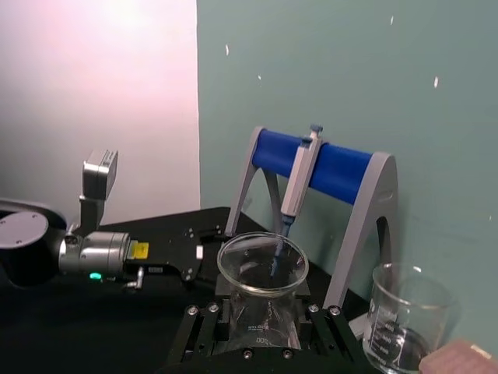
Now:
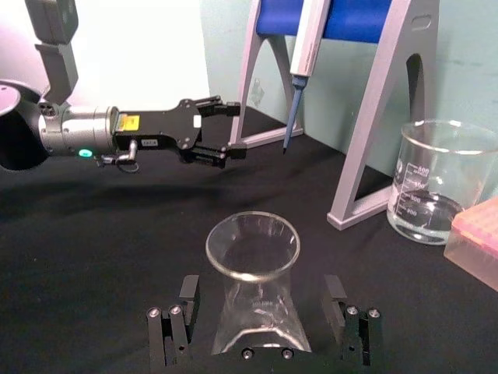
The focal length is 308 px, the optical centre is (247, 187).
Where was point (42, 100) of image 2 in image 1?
[69, 233]
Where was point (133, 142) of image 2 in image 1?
[141, 269]
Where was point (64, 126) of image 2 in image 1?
[82, 253]
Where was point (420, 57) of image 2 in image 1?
[386, 219]
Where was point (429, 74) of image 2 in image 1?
[394, 229]
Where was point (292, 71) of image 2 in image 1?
[282, 209]
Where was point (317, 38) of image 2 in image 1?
[304, 189]
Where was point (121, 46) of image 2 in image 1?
[126, 144]
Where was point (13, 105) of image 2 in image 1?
[41, 234]
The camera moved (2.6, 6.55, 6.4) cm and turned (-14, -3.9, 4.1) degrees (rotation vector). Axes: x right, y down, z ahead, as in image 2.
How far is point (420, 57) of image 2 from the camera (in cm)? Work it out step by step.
Match in image 1: (386, 219)
Lens distortion: small
Without the rotation = (386, 219) rotated by (14, 3.9, -4.1) degrees = (413, 132)
Shift in y = 132 - 57 = 75 px
Pixels from centre = 132 - 187 = -55 px
Depth = (focal length * move down - pixels from centre * move ahead) / shift = (308 * 6.55 - (-55) * 6.4) / 75 = (2017.4 - (-352)) / 75 = 2369.4 / 75 = 31.6 cm
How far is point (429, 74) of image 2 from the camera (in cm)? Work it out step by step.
Match in image 1: (394, 229)
Lens distortion: small
Without the rotation = (394, 229) rotated by (14, 3.9, -4.1) degrees = (421, 142)
Shift in y = 142 - 74 = 68 px
Pixels from centre = 142 - 187 = -45 px
Depth = (focal length * move down - pixels from centre * move ahead) / shift = (308 * 6.55 - (-45) * 6.4) / 68 = (2017.4 - (-288)) / 68 = 2305.4 / 68 = 33.9 cm
